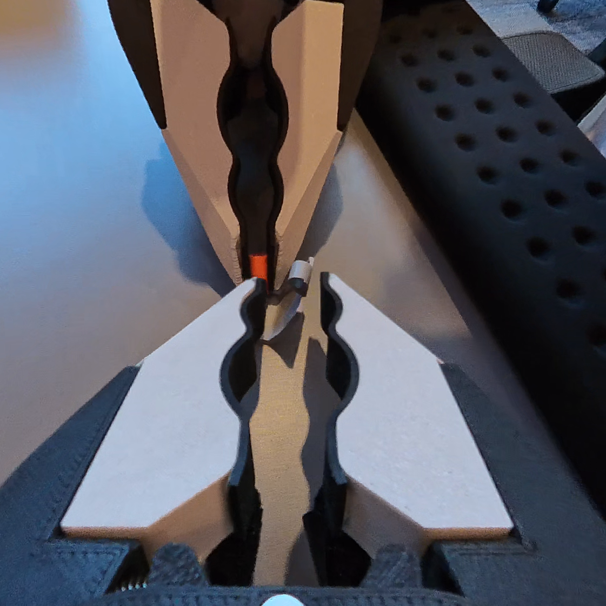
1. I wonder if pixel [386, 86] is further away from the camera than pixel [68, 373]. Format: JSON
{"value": true}
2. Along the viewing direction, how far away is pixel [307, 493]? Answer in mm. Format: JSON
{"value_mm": 149}
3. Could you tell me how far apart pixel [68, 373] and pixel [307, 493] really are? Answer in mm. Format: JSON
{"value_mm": 99}
